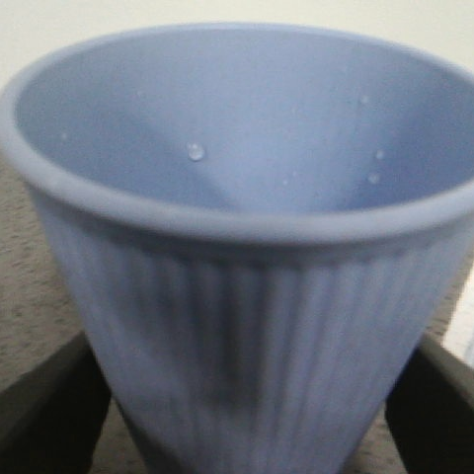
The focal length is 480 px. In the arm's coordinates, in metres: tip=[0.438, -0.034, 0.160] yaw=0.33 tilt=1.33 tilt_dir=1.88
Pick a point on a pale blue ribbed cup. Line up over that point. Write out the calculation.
Pale blue ribbed cup: pixel (265, 197)
Going straight down, the gripper lands at: (250, 461)
Gap right in the image ≈ -0.001 m
Gap up in the image ≈ 0.018 m
Image right, in the arm's axes = (cos(yaw), sin(yaw)) = (cos(0.33), sin(0.33)) = (0.946, 0.324)
Image up, in the arm's axes = (-sin(yaw), cos(yaw)) = (-0.324, 0.946)
Move = gap right * image right + gap up * image up = -0.001 * (0.946, 0.324) + 0.018 * (-0.324, 0.946) = (-0.007, 0.017) m
Goal = tip + move = (0.438, -0.034) + (-0.007, 0.017) = (0.431, -0.017) m
Length of the move = sqrt((-0.007)^2 + 0.017^2) = 0.018 m
Lined up to begin with (within 0.02 m)? 0.018 < 0.02, so yes
